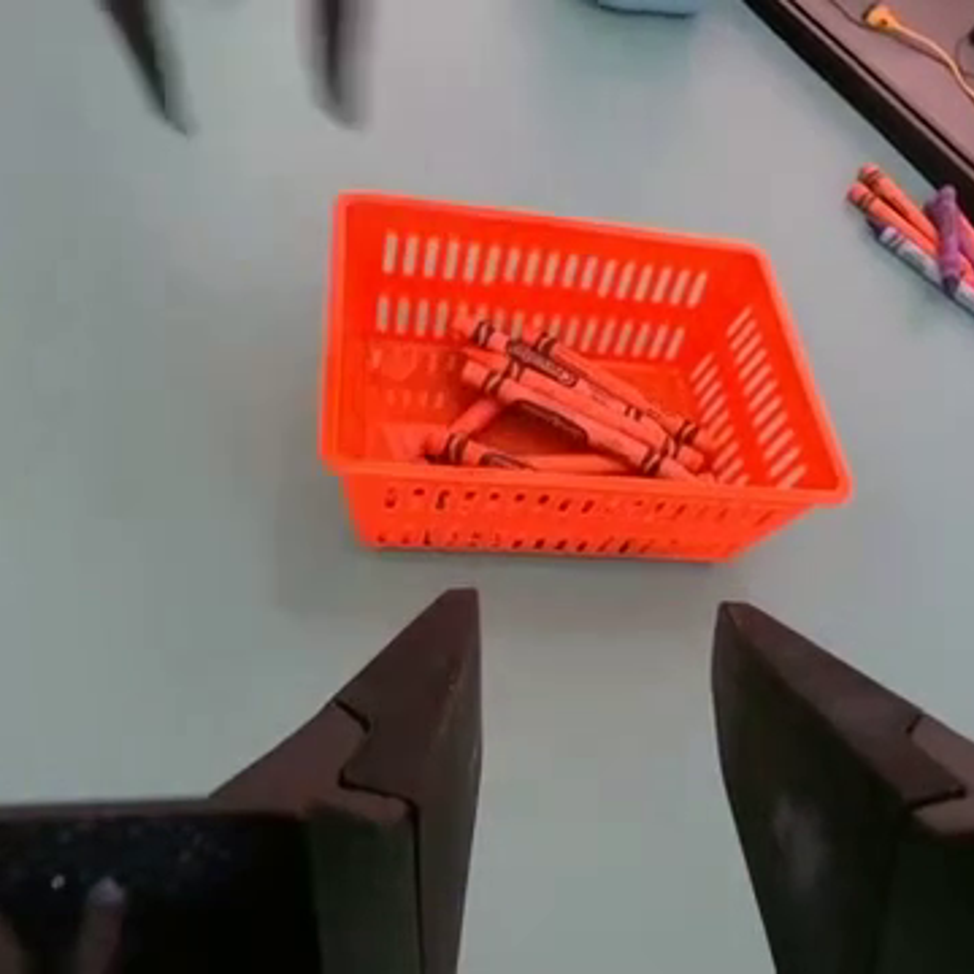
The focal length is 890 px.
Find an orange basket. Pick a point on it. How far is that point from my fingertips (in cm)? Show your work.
Where the fingertips would meet: pixel (606, 640), depth ≈ 10.9 cm
Orange basket: pixel (658, 301), depth ≈ 32.1 cm
Ahead = object depth - fingertip depth = 32.1 - 10.9 = 21.2 cm
Right of the fingertips ≈ 4.0 cm
Down from the fingertips ≈ -8.7 cm
Total distance = √(ahead² + right² + down²) = √(21.2² + 4.0² + (-8.7)²) = 23.3 cm
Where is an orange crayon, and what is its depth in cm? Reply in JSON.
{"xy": [580, 428], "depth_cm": 29.5}
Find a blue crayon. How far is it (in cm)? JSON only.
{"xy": [910, 255], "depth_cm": 42.5}
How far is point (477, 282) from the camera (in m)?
0.306
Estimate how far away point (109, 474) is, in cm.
26.4
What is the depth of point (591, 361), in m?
0.334
